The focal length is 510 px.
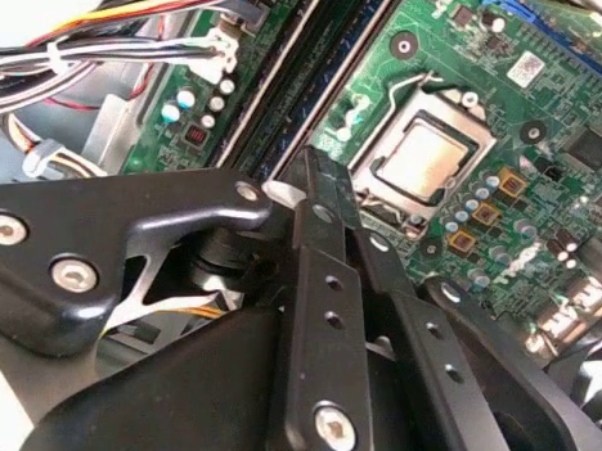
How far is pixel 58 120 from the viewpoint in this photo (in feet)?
0.789

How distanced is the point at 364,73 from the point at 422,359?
16.1 cm

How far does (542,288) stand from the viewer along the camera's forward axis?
0.286 m

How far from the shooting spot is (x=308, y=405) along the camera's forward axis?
0.067m

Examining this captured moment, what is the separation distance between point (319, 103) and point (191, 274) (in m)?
0.116

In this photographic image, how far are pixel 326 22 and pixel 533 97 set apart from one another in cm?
10.0

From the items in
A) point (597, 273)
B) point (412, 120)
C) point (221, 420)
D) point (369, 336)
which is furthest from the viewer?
point (597, 273)

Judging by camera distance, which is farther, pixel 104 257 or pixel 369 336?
pixel 369 336

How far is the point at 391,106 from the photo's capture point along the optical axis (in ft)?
0.740

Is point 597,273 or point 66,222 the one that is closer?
point 66,222

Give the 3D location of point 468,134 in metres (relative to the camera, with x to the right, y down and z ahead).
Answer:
(0.076, -0.041, 0.232)

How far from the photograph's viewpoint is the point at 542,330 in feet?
0.968

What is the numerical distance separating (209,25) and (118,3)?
0.150 ft

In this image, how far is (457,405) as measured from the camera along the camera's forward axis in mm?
80

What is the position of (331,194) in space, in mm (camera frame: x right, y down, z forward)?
(8, -9, 143)

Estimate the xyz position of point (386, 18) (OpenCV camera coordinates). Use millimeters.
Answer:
(34, -83, 204)

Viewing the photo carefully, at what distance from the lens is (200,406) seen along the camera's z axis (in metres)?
0.068

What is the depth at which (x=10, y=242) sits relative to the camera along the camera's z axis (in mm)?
72

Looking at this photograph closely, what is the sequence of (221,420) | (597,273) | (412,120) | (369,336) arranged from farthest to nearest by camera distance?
1. (597,273)
2. (412,120)
3. (369,336)
4. (221,420)

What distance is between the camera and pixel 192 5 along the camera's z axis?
160mm

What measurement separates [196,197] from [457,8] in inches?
6.23

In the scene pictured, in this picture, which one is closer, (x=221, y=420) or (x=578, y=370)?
(x=221, y=420)

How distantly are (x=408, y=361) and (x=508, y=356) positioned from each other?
0.032 m
